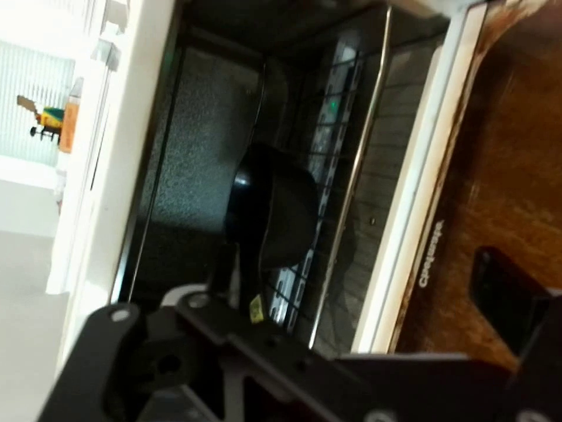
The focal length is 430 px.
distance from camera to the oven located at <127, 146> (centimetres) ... 19.9
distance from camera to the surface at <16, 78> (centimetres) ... 191.9
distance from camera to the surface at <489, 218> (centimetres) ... 24.5
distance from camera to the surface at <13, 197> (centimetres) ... 203.4
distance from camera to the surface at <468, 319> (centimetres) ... 24.2
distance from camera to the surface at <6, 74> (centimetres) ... 190.4
